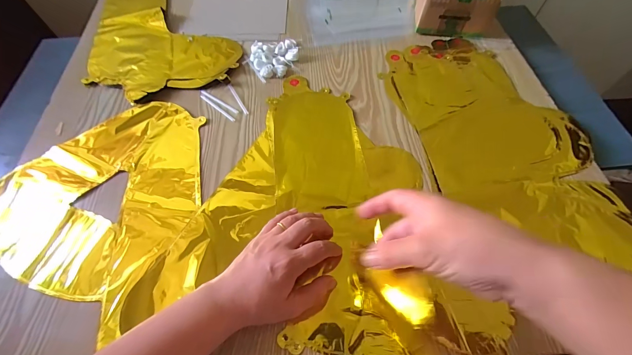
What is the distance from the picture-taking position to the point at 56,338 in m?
0.300

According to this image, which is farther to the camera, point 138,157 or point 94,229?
point 138,157

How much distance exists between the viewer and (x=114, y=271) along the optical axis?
33.3cm

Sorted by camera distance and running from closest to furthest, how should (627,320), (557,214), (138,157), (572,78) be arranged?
(627,320)
(557,214)
(138,157)
(572,78)

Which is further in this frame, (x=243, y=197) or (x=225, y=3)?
(x=225, y=3)

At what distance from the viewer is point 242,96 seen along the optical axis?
0.478 metres

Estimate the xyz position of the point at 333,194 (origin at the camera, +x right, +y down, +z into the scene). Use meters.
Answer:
(0.023, 0.023, 0.376)

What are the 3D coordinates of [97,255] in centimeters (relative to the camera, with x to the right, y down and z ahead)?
(-26.3, 9.4, 34.7)

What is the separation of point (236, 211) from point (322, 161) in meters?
0.134

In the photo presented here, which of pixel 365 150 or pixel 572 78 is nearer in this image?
pixel 365 150

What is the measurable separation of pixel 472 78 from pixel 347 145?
0.810 ft

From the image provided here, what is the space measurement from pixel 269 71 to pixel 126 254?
1.144 ft

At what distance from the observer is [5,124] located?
0.500m

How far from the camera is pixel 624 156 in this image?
0.435 m

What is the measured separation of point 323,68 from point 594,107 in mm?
466

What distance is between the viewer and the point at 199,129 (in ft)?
1.459

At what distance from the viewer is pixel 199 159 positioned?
0.415 meters

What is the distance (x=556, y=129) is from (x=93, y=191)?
0.662 metres

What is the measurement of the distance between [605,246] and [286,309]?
370 mm

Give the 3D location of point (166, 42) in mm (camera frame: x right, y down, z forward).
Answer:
(-286, -257, 547)

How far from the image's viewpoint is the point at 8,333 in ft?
1.006

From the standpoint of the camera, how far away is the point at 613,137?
452 mm

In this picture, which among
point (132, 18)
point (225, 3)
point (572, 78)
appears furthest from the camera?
point (225, 3)
